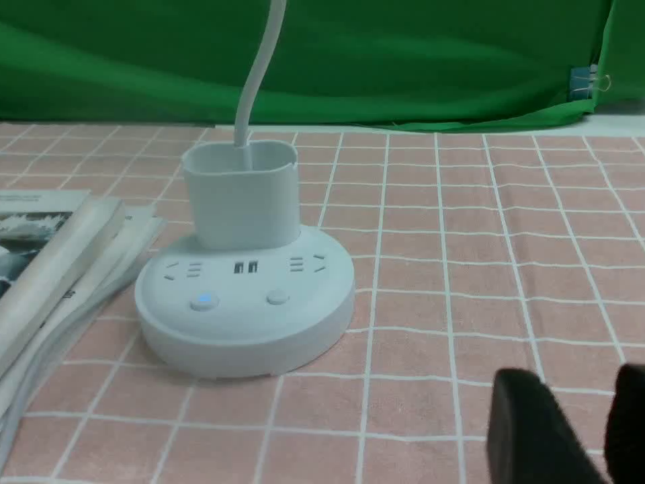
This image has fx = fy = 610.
[request] In this image, is point (560, 123) over 10 inches away from the camera?
A: No B: Yes
[reply] B
[request] What is the distance between the camera and point (179, 386)?
A: 13.4 inches B: 23.7 inches
[reply] A
[request] Which is the more distant of point (283, 387) and point (403, 223)?
A: point (403, 223) B: point (283, 387)
[reply] A
[request] Estimate how far from the lens point (394, 215) is.
A: 40.6 inches B: 86.4 inches C: 19.1 inches D: 9.0 inches
[reply] C
[request] Give me the range from the camera to point (601, 452).
A: 11.5 inches B: 22.4 inches C: 5.9 inches
[reply] A
[request] Depth reading at point (180, 148)?
A: 23.8 inches B: 34.3 inches C: 71.2 inches D: 49.4 inches
[reply] A
